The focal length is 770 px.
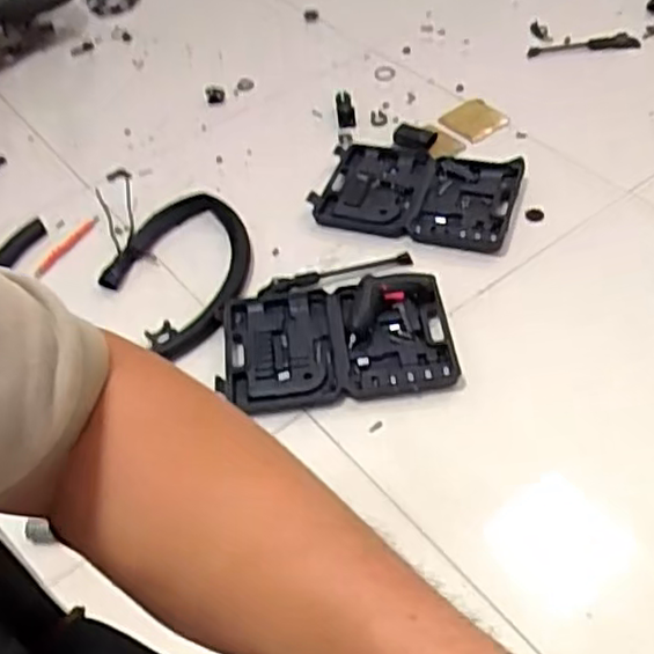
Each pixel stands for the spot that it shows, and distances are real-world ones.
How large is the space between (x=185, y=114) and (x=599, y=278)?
1045mm

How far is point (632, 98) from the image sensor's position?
5.567ft

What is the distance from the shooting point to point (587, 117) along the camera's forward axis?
5.522 ft

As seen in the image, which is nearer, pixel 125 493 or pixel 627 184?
pixel 125 493

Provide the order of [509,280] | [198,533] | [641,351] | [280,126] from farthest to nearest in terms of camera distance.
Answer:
[280,126] > [509,280] > [641,351] > [198,533]

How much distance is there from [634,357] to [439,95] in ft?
2.677

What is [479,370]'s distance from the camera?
126.6 centimetres

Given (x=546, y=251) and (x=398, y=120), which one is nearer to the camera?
(x=546, y=251)

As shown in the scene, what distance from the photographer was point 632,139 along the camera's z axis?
1602mm

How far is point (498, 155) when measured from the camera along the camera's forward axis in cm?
157.5

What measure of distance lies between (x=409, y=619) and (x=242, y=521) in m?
0.073

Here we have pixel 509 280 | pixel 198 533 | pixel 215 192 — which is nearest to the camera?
pixel 198 533

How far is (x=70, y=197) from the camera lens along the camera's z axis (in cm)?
167.4

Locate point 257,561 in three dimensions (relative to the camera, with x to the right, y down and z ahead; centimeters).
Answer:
(-2.6, 9.0, 29.2)

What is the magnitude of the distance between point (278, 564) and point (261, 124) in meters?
1.616

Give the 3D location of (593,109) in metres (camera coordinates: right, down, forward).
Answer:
(0.590, -0.480, 1.699)

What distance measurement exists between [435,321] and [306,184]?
0.465m

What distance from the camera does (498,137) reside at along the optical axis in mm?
1643

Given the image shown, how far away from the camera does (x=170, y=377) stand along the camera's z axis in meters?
0.342

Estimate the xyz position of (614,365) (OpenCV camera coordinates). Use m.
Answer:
(0.467, 0.063, 1.237)

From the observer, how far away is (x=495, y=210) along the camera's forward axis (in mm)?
1470

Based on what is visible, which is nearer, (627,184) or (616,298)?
(616,298)

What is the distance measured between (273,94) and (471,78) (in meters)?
0.477
